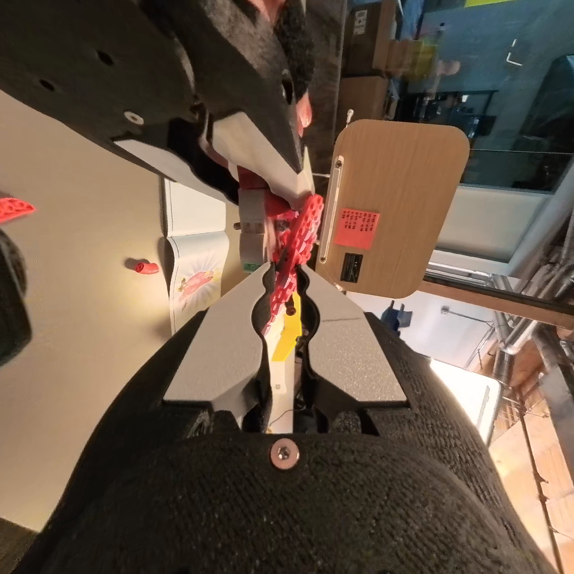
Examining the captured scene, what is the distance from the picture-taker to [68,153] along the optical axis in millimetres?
237

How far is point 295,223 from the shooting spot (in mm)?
143

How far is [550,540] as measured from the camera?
226.1 centimetres

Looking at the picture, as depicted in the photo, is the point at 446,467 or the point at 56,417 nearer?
the point at 446,467

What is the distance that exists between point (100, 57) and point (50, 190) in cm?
25.1

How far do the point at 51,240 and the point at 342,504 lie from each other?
13.08 inches

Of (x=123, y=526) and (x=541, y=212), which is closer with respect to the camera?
(x=123, y=526)

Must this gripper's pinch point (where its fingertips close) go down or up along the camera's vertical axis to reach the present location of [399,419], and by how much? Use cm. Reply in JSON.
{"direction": "down", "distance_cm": 4.7}

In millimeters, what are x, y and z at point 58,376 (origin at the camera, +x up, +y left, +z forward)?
(-105, 270, 284)

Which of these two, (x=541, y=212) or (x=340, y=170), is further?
(x=541, y=212)

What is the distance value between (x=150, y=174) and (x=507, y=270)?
183.17 inches

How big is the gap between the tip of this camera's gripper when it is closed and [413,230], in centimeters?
44.2

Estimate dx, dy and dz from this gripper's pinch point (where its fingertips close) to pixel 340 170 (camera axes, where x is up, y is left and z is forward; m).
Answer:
(0.207, -0.102, 0.305)

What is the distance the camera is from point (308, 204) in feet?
0.47

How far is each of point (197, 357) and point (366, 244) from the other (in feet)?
1.66

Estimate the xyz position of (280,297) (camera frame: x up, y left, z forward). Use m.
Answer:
(-0.006, 0.004, 0.147)

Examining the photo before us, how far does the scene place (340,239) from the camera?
0.53 m

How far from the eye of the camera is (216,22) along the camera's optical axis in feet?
0.18

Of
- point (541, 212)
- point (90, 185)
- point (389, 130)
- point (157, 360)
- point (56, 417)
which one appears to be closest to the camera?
point (157, 360)

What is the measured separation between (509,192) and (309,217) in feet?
14.07

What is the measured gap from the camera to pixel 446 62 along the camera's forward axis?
3.74 metres

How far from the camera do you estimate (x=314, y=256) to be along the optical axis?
3.060 feet

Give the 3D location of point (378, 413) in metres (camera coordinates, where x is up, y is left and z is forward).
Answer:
(-0.032, -0.023, 0.061)

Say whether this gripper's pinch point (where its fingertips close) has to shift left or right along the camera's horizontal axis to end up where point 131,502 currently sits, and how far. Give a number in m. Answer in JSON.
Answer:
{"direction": "left", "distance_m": 0.028}

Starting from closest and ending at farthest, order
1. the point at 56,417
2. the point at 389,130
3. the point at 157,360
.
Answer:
the point at 157,360 < the point at 56,417 < the point at 389,130

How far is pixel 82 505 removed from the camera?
0.05m

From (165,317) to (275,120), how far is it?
393mm
